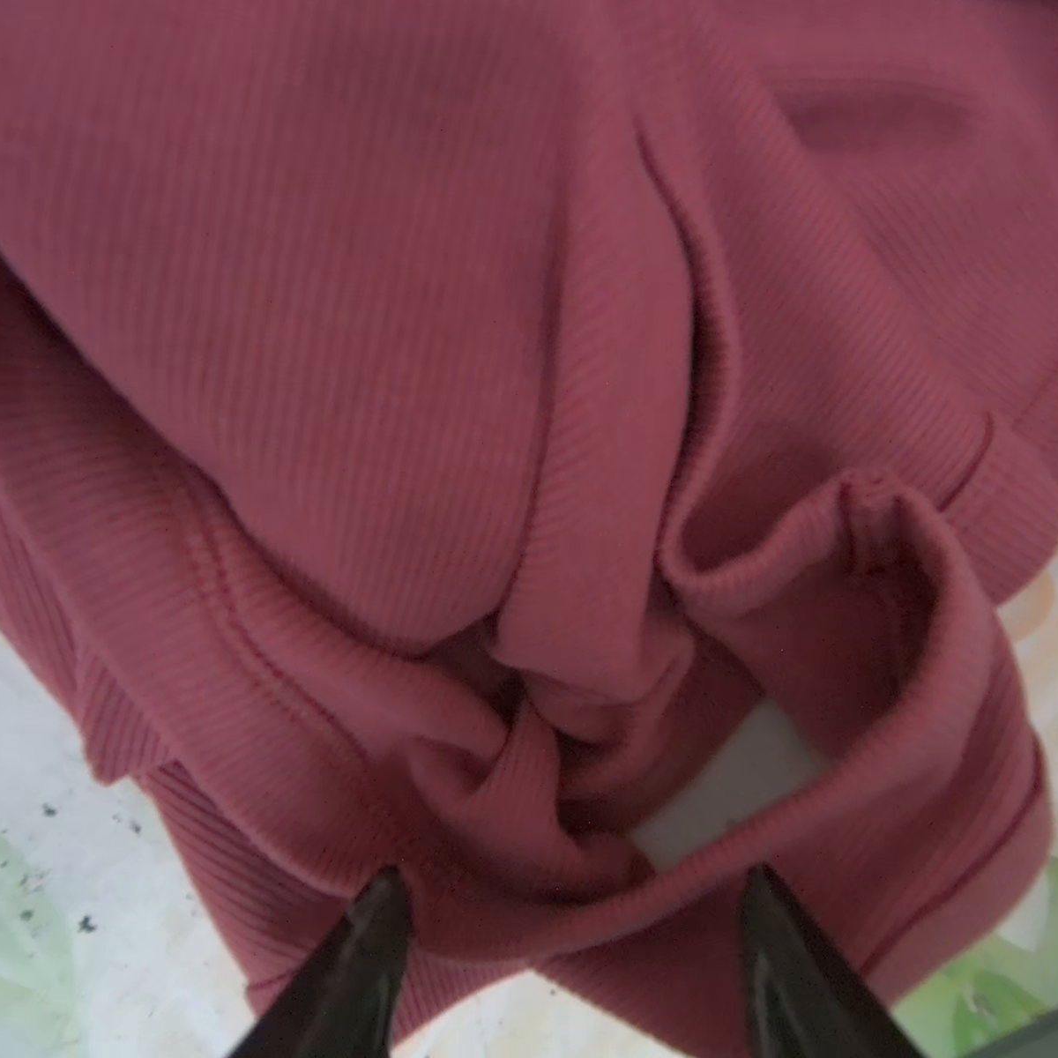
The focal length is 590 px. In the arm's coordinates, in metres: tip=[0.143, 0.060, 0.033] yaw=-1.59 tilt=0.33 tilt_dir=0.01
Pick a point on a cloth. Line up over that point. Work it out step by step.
Cloth: at (480, 383)
Going straight down, the gripper lands at: (566, 876)
Gap right in the picture ≈ -0.010 m
Gap up in the picture ≈ 0.073 m
Picture right, in the arm's axes = (cos(yaw), sin(yaw)) = (cos(-1.59), sin(-1.59)) = (-0.019, -1.000)
Picture up, in the arm's axes = (-sin(yaw), cos(yaw)) = (1.000, -0.019)
Move = gap right · picture right + gap up · picture up = -0.010 · (-0.019, -1.000) + 0.073 · (1.000, -0.019) = (0.073, 0.009) m
Goal = tip + move = (0.143, 0.060) + (0.073, 0.009) = (0.216, 0.069) m
Distance to move = √(0.073² + 0.009²) = 0.074 m
Already lined up (within 0.02 m)? 0.074 ≥ 0.02, so no
